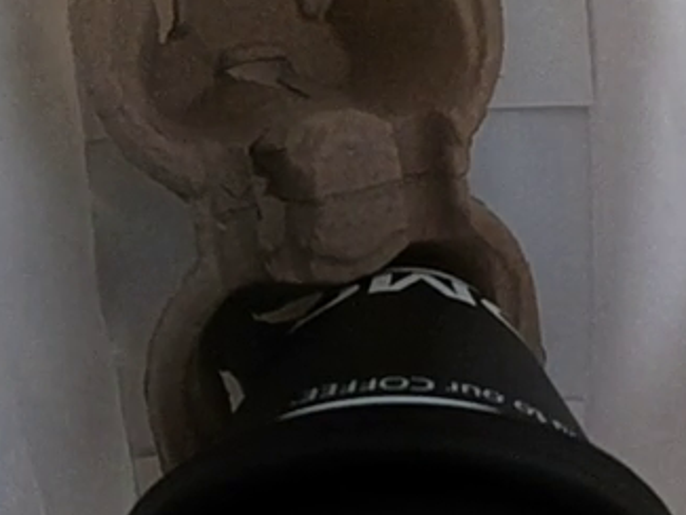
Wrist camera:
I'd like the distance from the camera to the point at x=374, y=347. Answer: 10.7 cm
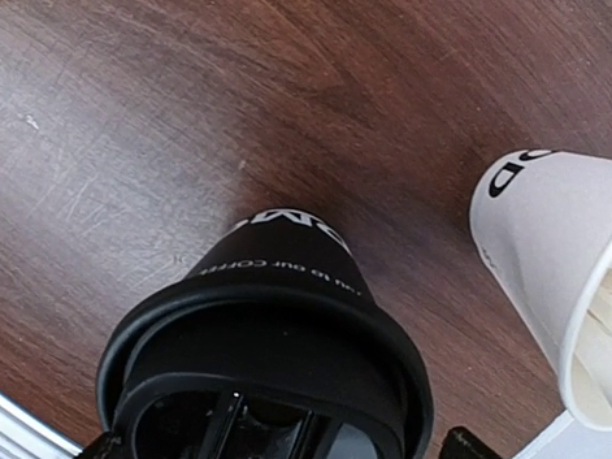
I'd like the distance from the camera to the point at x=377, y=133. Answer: 19.0 cm
